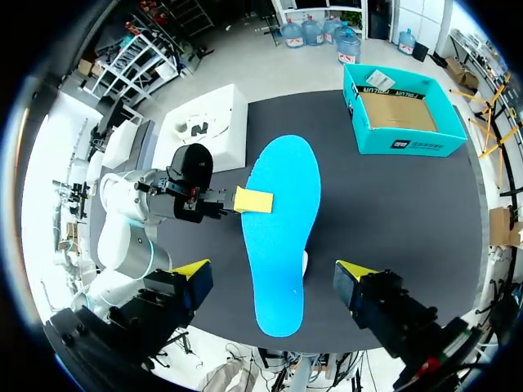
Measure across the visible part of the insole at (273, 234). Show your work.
Actual span: about 7.2 cm
Edges: (243, 230), (307, 239)
Span in pixels = sqrt((307 - 243)^2 + (239 - 230)^2) = 65 px
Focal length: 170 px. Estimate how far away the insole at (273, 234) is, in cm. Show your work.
Distance = focal length * actual span / span in pixels = 170 * 7.2 / 65 = 18.8 cm
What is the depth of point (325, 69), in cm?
148.5
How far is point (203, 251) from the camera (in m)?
0.589
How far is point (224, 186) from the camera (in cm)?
60.7
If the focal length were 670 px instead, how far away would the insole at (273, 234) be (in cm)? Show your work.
Distance = focal length * actual span / span in pixels = 670 * 7.2 / 65 = 74.2 cm
